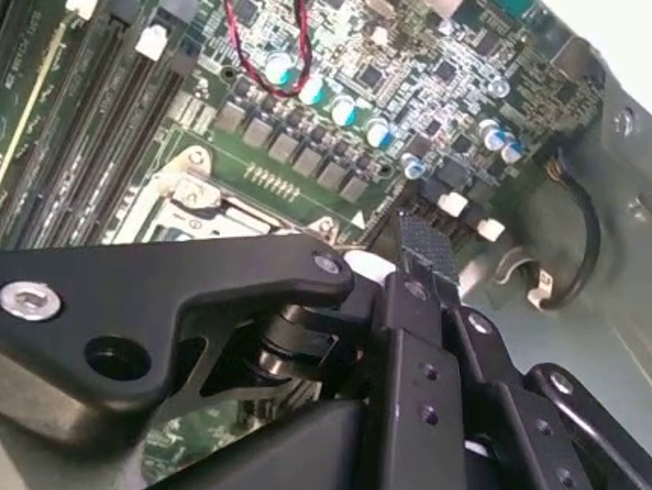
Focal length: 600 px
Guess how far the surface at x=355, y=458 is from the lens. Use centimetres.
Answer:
7.8 centimetres
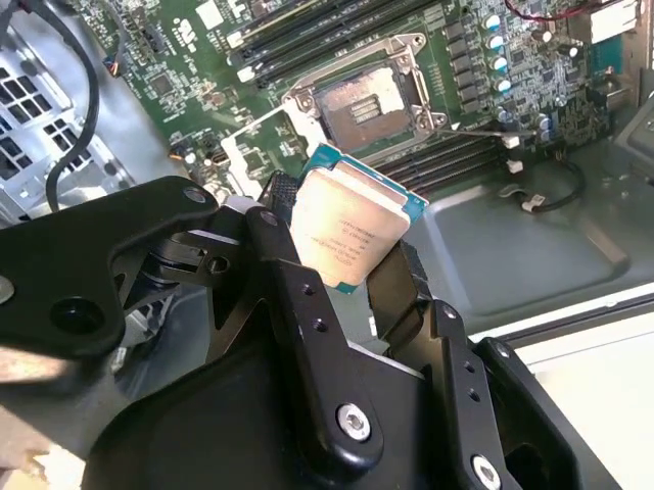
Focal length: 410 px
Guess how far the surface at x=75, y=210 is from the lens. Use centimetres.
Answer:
7.7 centimetres
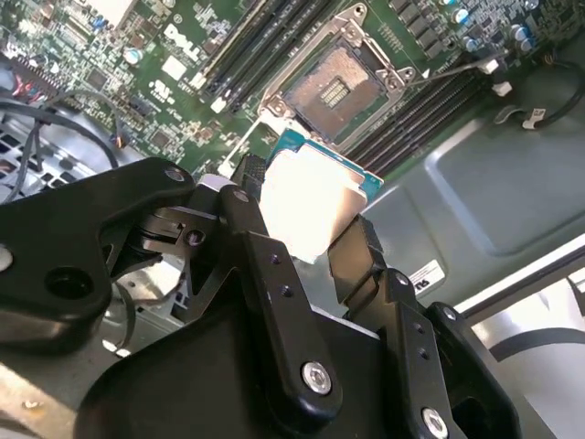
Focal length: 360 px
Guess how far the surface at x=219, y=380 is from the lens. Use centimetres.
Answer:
6.3 centimetres
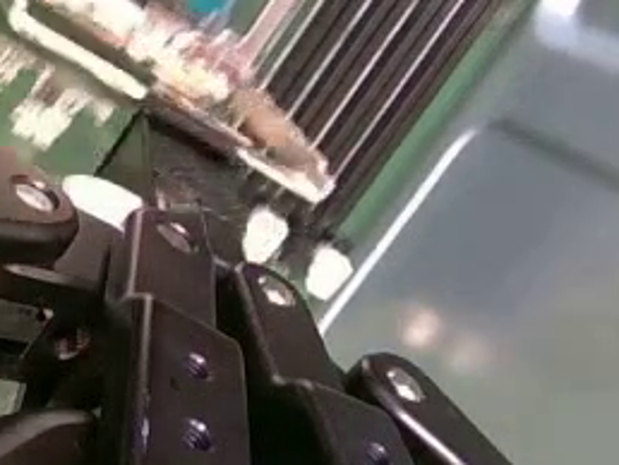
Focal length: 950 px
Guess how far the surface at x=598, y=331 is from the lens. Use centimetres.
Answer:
18.9 centimetres
